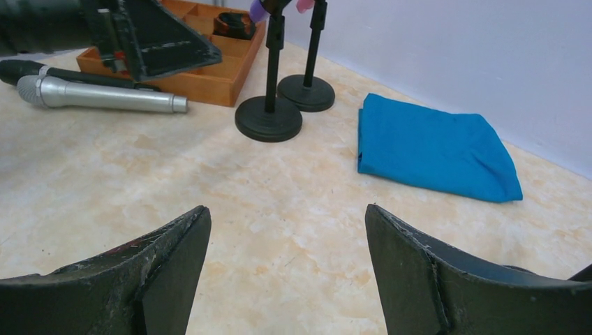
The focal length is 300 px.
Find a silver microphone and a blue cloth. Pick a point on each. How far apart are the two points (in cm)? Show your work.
Silver microphone: at (46, 91), depth ≈ 43.8 cm
Blue cloth: at (432, 149), depth ≈ 48.4 cm
Gap across the image ≈ 59.2 cm
Depth gap = 48.4 − 43.8 = 4.6 cm
Straight-line distance = √(gap across the image² + depth gap²) = √(59.2² + 4.6²) = 59.4 cm
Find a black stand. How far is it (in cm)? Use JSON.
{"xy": [305, 90], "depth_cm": 56.3}
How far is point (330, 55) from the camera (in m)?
0.745
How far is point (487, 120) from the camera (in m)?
0.603
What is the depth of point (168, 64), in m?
0.264
